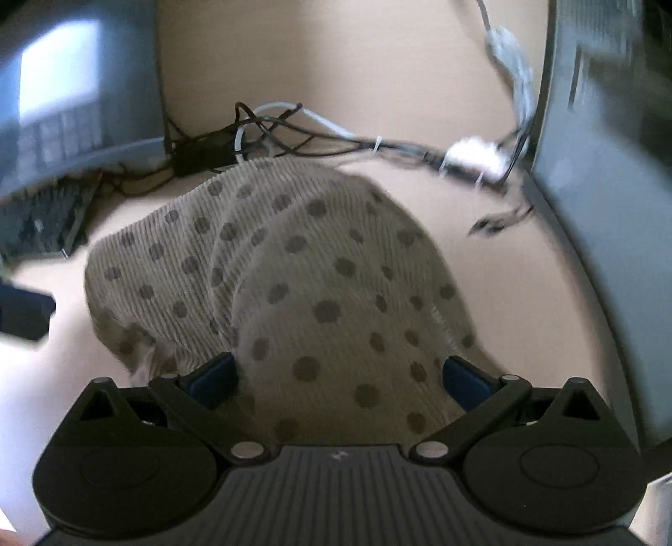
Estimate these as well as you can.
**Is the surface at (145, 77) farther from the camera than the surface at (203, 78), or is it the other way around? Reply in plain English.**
Measured from the camera, the farther of the surface at (145, 77) and the surface at (203, 78) is the surface at (203, 78).

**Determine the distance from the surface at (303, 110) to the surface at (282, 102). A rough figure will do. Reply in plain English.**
The vector from the surface at (303, 110) to the surface at (282, 102) has a length of 32 mm.

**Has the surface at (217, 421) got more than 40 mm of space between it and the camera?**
Yes

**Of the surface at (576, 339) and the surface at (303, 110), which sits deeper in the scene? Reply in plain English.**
Of the surface at (576, 339) and the surface at (303, 110), the more remote from the camera is the surface at (303, 110).

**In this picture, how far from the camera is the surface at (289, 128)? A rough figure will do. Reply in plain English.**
The camera's distance to the surface at (289, 128) comes out to 377 mm.

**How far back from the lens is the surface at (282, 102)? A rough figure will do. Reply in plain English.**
From the viewpoint of this photo, the surface at (282, 102) is 365 mm away.

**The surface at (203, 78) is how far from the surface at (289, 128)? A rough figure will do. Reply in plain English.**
The distance from the surface at (289, 128) to the surface at (203, 78) is 168 mm.

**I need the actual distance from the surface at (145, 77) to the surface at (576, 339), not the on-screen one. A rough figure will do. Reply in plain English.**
As the crow flies, the surface at (145, 77) to the surface at (576, 339) is 418 mm.

